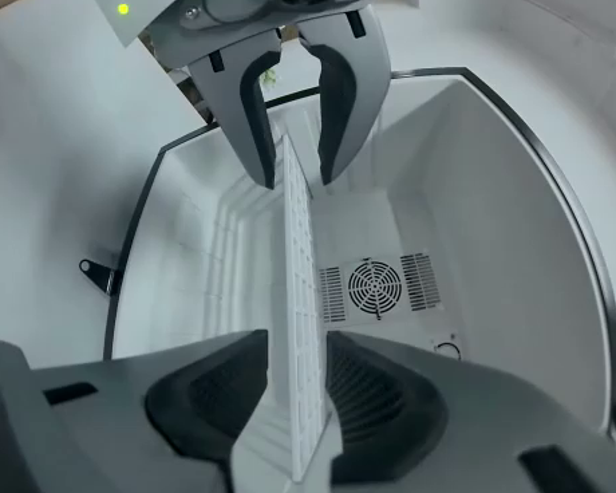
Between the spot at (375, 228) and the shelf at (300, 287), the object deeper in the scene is the spot at (375, 228).
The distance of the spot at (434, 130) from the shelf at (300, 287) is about 29 centimeters.
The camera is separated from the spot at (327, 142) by 11 centimeters.
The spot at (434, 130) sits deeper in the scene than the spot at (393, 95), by 4 centimeters.
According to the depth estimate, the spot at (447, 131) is 23 centimeters from the camera.
